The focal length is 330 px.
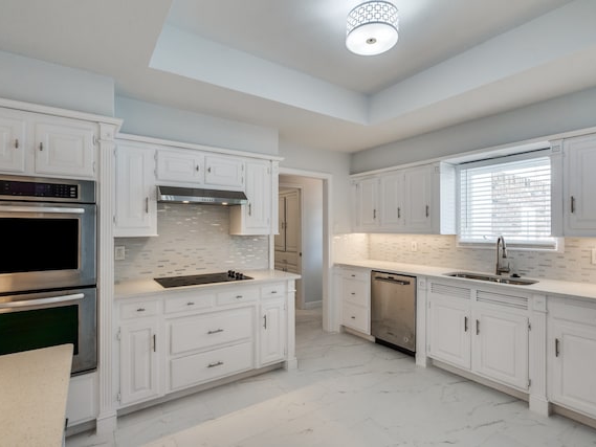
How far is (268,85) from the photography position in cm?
284

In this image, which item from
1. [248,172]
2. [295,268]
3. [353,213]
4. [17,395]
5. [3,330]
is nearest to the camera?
[17,395]

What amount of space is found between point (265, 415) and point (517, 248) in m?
2.71

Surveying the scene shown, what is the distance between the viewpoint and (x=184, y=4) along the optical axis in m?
2.15

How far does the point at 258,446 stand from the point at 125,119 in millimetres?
2756

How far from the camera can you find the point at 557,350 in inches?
92.2

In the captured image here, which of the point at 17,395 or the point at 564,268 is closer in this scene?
the point at 17,395

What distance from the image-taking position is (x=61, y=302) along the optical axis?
2.17 metres

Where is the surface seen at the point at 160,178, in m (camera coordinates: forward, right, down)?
(2.94, -1.18, -0.39)

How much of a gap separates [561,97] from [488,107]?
0.55m

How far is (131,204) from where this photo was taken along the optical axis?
2801 mm

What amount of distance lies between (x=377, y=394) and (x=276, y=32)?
2969mm

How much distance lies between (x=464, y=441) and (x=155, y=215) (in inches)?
113

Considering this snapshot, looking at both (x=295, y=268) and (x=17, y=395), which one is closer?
(x=17, y=395)

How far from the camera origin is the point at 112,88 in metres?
2.52

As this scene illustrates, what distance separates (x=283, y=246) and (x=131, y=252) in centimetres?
347

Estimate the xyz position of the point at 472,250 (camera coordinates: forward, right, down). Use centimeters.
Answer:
(348, 187, 29)

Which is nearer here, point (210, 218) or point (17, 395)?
point (17, 395)

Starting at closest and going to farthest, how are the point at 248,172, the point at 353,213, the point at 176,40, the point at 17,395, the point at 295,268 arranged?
the point at 17,395 → the point at 176,40 → the point at 248,172 → the point at 353,213 → the point at 295,268

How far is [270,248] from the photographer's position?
386cm

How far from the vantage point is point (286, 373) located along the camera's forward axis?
322 cm

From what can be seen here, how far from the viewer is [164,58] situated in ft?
7.87

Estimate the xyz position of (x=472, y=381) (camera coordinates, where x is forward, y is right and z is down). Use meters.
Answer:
(2.95, 1.59, 1.44)
